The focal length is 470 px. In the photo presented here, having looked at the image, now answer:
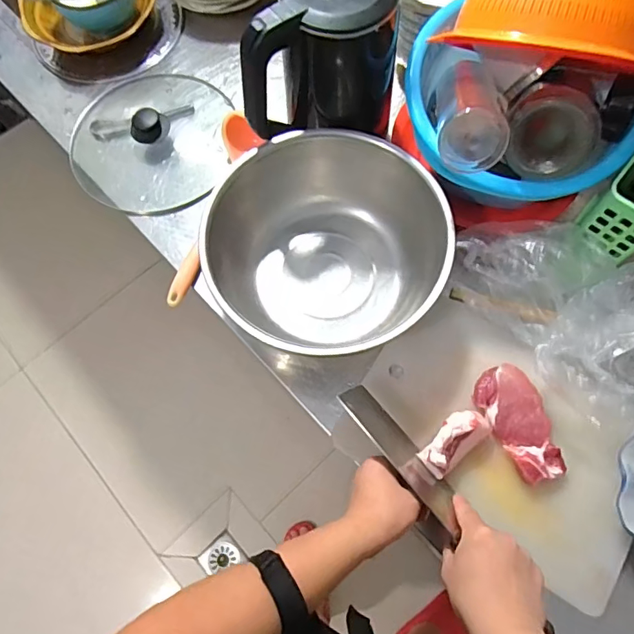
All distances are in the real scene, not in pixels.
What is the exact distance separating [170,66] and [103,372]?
912 mm

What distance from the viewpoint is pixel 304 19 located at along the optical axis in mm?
489

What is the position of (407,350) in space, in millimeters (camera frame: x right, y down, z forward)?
(117, 43, 610)

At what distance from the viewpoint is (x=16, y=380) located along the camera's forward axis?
1.36 m

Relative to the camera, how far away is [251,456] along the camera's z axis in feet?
4.18

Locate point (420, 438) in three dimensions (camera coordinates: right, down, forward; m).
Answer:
(0.123, 0.144, 0.564)

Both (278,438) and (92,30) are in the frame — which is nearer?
(92,30)

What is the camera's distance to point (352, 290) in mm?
642

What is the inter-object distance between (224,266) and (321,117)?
23.3 cm

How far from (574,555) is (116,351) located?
1.24 m

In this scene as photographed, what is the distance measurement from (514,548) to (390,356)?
0.25 meters

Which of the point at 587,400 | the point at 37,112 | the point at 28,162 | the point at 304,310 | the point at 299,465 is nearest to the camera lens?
the point at 587,400

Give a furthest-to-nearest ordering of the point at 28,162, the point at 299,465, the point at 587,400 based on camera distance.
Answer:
the point at 28,162 → the point at 299,465 → the point at 587,400

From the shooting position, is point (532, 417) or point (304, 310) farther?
point (304, 310)

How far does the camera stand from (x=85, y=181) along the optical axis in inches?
28.54

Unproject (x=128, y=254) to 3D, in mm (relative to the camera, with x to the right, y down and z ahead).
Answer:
(-705, -236, 1779)

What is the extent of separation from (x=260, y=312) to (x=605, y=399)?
0.42m

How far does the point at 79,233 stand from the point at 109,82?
1.09 metres

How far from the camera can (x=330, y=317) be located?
2.058ft

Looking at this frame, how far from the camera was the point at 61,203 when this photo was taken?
5.674 ft

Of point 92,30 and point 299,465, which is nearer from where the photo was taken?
point 92,30

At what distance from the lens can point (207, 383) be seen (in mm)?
1331

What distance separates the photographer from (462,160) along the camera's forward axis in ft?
1.72
